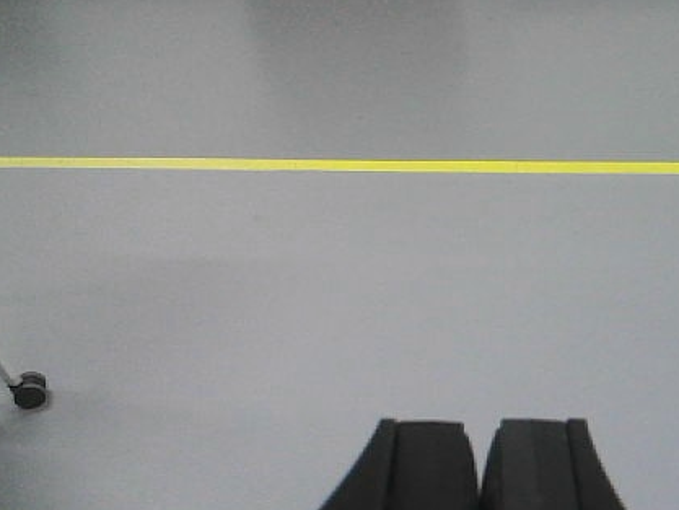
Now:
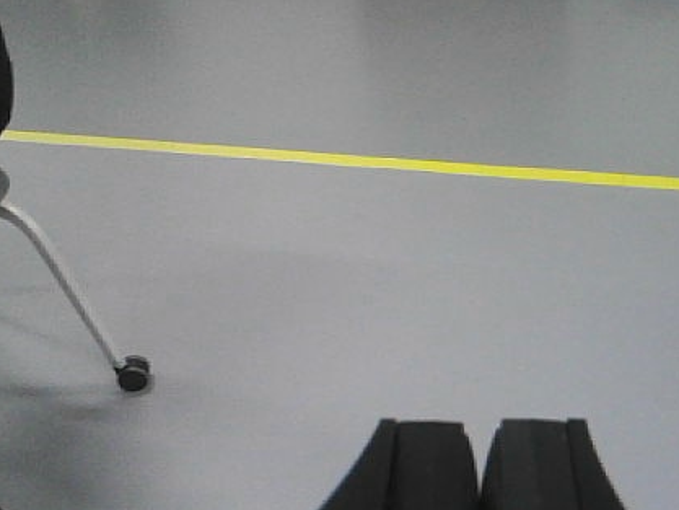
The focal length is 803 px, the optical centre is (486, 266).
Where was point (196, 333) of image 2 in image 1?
[95, 346]
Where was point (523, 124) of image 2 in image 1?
[419, 119]
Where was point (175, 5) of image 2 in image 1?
[54, 19]
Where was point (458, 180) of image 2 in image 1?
[357, 177]
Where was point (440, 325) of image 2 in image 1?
[346, 317]
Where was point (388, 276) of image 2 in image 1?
[291, 274]
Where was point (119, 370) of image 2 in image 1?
[14, 388]
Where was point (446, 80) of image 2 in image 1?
[341, 81]
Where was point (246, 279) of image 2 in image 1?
[145, 288]
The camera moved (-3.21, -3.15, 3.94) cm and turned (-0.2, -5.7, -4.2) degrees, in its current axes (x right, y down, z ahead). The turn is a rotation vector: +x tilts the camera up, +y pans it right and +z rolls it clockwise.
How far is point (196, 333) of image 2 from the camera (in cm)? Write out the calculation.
In image 1: (95, 346)
Lens distortion: small
Corrected for the turn = (95, 346) rotated by (0.2, 5.7, 4.2) degrees = (185, 315)
Parallax in y = 315 - 333 = -18 px
Pixels from centre = 315 - 266 = 49 px
Depth = (focal length × move down - pixels from centre × move ahead) / parallax = (803 × (-3.15) - 49 × 3.94) / (-18) = (-2529.45 - 193.06) / (-18) = -2722.51 / (-18) = 151.3 cm
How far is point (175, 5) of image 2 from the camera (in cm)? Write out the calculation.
In image 1: (54, 19)
Lens distortion: small
Corrected for the turn = (54, 19) rotated by (0.2, 5.7, 4.2) degrees = (170, 0)
Parallax in x = 170 - 175 = -5 px, too small to triangulate
Depth ≈ 314.2 cm
